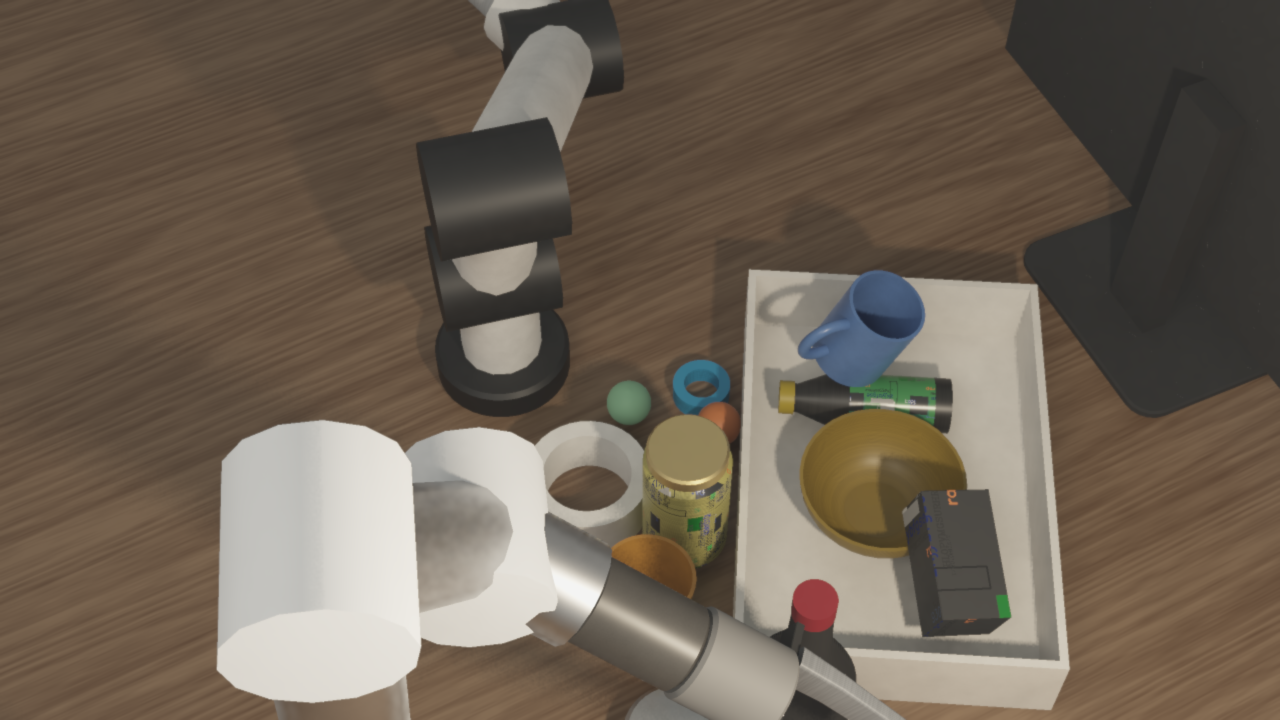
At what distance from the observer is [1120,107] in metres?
1.565

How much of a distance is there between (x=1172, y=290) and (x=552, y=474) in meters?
0.585

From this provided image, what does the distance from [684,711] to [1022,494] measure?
0.373 m

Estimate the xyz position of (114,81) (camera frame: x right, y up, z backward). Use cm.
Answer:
(-55.2, 29.3, -181.8)

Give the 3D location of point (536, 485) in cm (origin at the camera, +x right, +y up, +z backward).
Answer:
(-5.7, -6.9, -95.7)

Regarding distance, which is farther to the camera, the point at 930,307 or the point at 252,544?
the point at 930,307

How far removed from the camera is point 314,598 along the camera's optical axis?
69.0 cm

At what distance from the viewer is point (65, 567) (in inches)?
58.25

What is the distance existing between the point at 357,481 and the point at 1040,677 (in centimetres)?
78.6

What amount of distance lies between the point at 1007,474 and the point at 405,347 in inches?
22.11

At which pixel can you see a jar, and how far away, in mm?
(688, 485), 1366 mm

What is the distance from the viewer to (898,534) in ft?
4.883

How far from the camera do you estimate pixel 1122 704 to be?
1404mm

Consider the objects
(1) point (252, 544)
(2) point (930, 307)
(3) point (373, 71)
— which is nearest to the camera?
(1) point (252, 544)

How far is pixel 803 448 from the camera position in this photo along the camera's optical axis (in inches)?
60.84

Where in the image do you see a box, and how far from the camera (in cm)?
(956, 563), 136.5 cm

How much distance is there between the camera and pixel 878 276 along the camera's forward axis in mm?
1484

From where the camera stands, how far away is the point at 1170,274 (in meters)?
1.543

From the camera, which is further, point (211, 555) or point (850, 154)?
point (850, 154)
